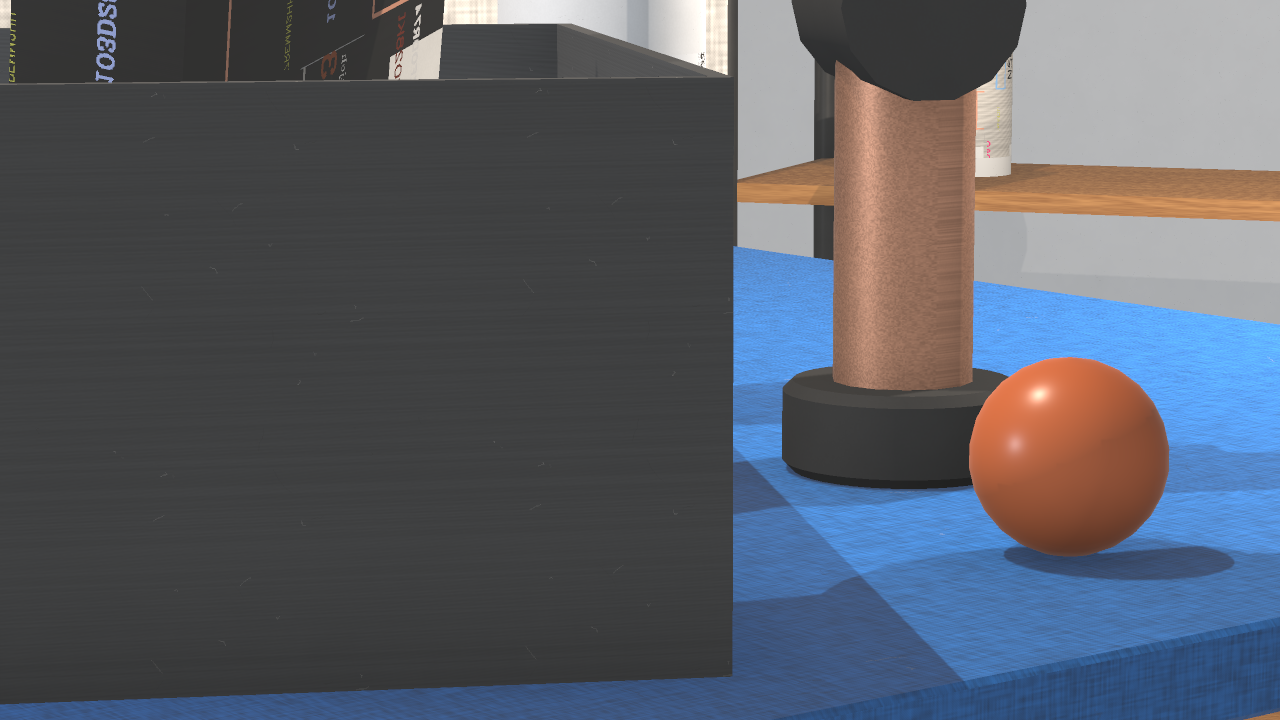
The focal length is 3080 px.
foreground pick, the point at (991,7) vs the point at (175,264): the point at (175,264)
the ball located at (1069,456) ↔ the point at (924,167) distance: 0.187 m
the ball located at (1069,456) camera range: 1.000 m
